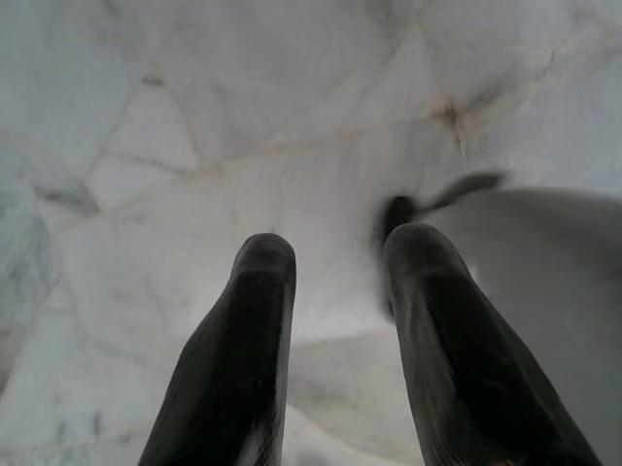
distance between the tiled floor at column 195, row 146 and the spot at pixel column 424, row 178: 35.8 cm
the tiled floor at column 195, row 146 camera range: 62.0 cm
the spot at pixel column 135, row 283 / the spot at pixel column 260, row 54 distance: 42.1 cm
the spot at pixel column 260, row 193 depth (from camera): 62.0 cm
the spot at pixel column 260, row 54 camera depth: 59.7 cm
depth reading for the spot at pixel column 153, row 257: 64.8 cm
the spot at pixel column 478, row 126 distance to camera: 58.8 cm
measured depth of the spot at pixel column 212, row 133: 61.6 cm
